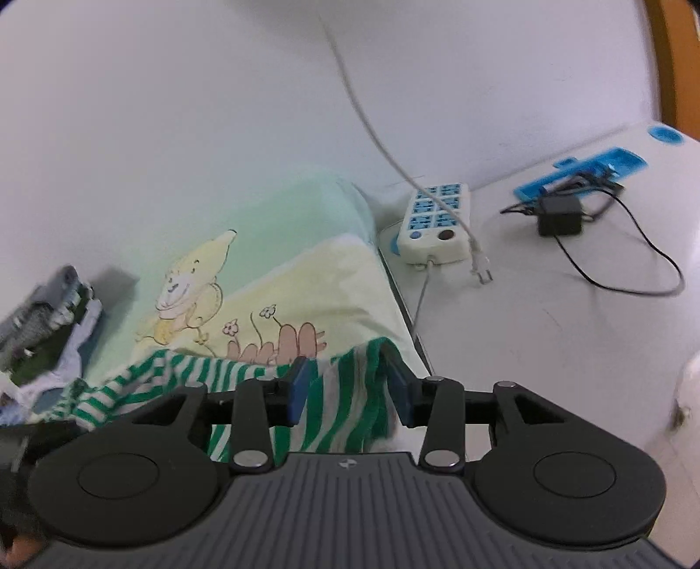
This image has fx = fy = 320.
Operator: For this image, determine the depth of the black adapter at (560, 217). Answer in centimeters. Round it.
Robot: That's 35 centimeters.
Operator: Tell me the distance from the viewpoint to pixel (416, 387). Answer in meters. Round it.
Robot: The depth is 0.09 meters.
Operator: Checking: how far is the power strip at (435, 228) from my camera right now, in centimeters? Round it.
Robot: I'd estimate 43 centimeters.
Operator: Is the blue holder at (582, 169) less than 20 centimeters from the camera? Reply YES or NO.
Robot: NO
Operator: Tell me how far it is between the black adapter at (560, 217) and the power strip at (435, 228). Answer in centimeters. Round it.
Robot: It's about 17 centimeters.
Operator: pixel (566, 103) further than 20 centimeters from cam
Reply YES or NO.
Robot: YES
